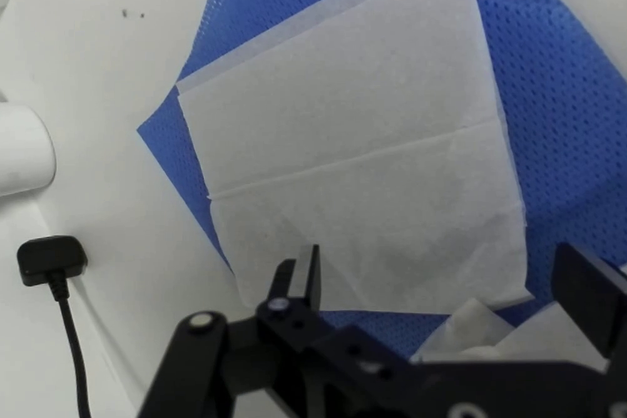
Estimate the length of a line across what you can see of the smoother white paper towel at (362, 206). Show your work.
Actual size ~ 14.9 cm
Opposite edges: (322, 23), (386, 310)
Size in pixels = sqrt((386 - 322)**2 + (310 - 23)**2) = 294 px
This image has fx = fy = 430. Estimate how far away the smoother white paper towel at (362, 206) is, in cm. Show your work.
Depth = focal length * actual size / size in pixels = 430 * 14.9 / 294 = 21.8 cm
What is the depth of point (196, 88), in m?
0.26
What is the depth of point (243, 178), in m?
0.26
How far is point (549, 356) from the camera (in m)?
0.18
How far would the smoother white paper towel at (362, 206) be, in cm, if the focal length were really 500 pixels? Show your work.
Depth = focal length * actual size / size in pixels = 500 * 14.9 / 294 = 25.3 cm
